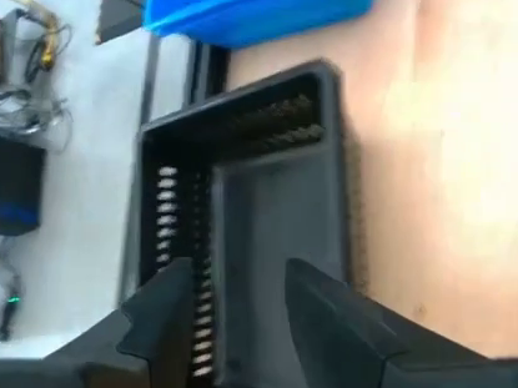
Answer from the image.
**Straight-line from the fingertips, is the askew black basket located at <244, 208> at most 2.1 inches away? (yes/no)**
no

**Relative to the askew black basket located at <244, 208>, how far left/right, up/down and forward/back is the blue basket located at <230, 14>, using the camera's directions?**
0.4 inches left, 4.0 inches up, 1.0 inches back

